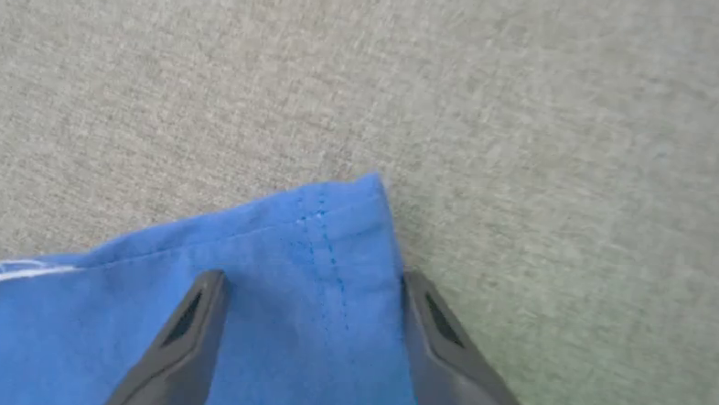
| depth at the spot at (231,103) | 11.5 centimetres |
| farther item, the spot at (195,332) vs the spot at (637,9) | The spot at (637,9) |
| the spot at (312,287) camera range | 10.1 centimetres |
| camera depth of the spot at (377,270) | 9.9 centimetres |
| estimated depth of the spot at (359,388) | 9.8 centimetres |
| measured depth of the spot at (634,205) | 10.7 centimetres |
